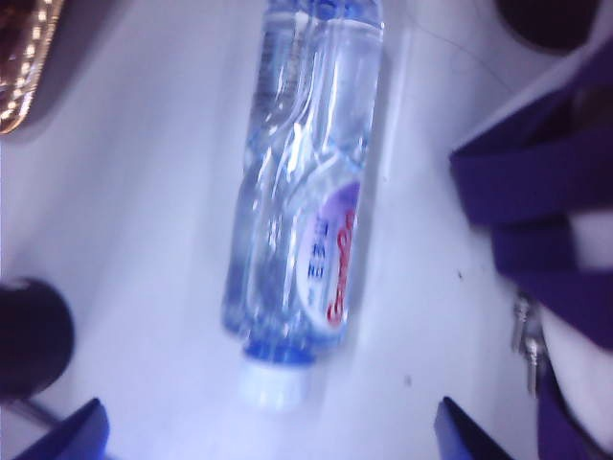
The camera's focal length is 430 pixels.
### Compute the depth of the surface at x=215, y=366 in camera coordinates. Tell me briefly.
Depth: 0.228m.

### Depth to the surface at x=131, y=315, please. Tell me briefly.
Depth: 0.239m.

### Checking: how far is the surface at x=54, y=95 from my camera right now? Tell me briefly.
Maybe 0.260m.

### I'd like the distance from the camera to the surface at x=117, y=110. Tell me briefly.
Somewhere near 0.251m.

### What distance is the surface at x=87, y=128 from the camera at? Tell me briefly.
That's 0.254m.

